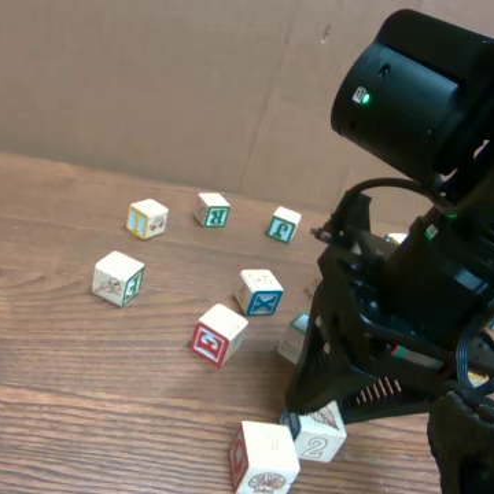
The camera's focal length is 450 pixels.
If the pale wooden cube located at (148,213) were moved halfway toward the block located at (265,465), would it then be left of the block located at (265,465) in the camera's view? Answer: yes
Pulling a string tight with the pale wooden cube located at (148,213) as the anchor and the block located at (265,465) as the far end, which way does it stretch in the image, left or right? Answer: right
